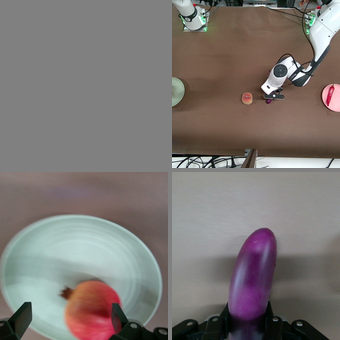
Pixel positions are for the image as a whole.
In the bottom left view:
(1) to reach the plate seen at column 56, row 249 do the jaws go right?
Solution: No.
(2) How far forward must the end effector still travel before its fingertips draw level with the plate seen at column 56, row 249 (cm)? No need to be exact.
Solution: Approximately 4 cm.
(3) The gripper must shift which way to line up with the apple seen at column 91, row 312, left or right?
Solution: Right.
